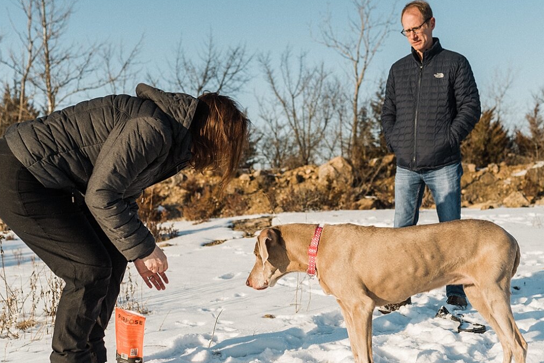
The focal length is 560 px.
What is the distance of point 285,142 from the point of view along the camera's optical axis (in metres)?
24.8

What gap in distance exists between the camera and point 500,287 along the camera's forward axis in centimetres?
349

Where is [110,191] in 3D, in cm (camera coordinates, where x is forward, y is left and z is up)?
(302, 85, -5)

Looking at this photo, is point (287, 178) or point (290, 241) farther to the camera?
point (287, 178)

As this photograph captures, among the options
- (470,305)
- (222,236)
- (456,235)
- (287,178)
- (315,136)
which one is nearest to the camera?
(456,235)

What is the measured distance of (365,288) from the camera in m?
3.64

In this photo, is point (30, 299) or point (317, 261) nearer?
point (317, 261)

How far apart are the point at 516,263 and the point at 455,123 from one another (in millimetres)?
1834

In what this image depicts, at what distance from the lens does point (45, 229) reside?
125 inches

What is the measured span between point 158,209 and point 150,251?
885 cm

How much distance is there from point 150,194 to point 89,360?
7350mm

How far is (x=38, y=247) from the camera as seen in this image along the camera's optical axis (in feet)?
10.5

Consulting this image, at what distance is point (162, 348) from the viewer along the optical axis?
4.18 m

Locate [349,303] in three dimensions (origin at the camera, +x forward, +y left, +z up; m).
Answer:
(3.58, -0.51, -0.80)

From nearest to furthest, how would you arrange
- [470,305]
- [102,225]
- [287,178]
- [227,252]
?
[102,225], [470,305], [227,252], [287,178]

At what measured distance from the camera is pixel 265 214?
13.0 metres

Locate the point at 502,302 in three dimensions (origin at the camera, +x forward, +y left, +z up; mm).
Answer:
(3459, -1483, -778)

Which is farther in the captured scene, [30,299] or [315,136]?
[315,136]

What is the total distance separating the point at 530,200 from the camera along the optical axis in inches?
651

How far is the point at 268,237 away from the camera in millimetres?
3888

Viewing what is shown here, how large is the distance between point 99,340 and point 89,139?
4.44ft

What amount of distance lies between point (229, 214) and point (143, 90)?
11.5m

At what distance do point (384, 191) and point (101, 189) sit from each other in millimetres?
14366
